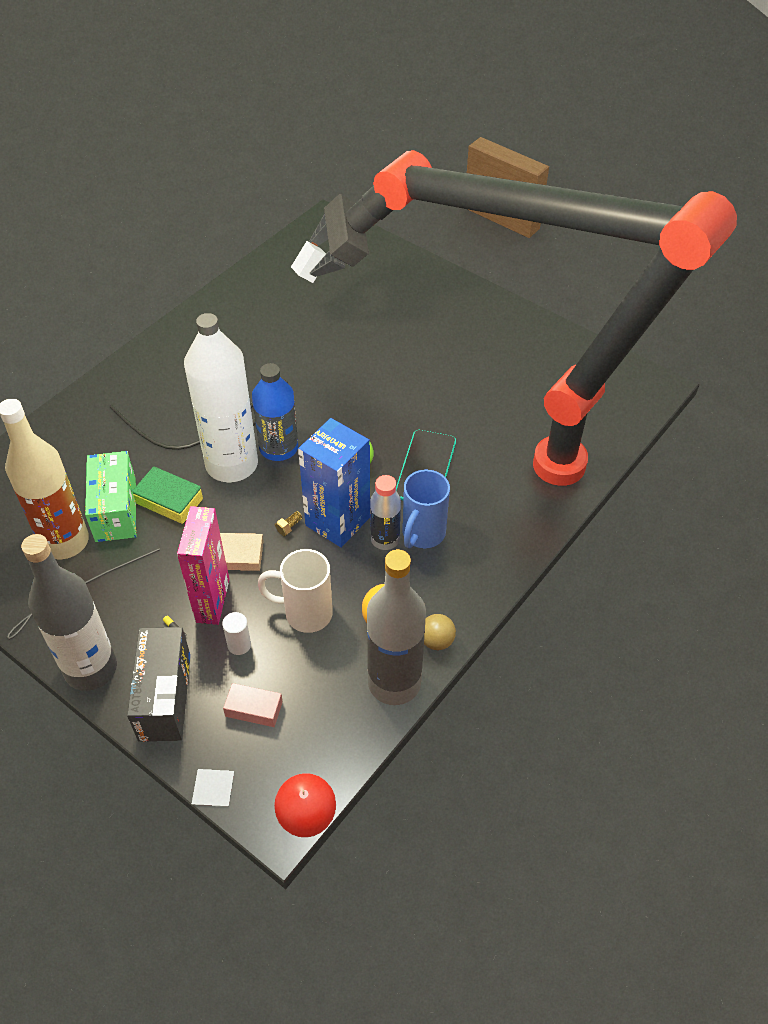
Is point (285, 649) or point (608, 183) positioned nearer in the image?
point (285, 649)

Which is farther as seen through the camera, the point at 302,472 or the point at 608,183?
the point at 608,183

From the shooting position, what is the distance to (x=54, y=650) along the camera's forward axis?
53.65 inches

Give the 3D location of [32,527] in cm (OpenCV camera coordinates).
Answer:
(-52.7, 2.3, 153.1)

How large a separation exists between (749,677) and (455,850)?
0.789m

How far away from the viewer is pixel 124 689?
144.5cm

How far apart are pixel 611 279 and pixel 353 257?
1673 mm

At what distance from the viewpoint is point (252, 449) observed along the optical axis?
1.655 metres

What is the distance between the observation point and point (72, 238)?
3.264 metres

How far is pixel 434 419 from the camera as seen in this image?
69.46 inches

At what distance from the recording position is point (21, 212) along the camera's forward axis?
334.5 centimetres

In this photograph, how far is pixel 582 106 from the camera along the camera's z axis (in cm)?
374.8

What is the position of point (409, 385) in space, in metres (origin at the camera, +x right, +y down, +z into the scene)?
(0.045, -0.225, 1.814)

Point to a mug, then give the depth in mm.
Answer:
[421, 516], 1534 mm

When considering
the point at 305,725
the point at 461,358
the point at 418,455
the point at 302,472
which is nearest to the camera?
the point at 305,725

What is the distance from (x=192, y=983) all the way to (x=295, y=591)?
0.946 meters

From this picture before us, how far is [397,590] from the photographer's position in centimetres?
124.1

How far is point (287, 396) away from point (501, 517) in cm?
39.1
